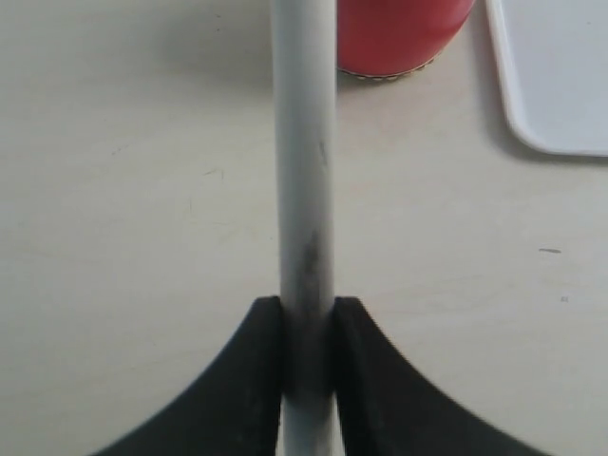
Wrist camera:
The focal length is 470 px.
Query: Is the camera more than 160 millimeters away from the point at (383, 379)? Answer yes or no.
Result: No
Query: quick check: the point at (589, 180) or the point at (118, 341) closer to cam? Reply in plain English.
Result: the point at (118, 341)
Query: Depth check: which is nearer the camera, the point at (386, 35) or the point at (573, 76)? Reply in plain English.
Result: The point at (386, 35) is nearer.
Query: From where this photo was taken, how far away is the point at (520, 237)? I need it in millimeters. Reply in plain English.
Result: The depth is 311 millimeters.
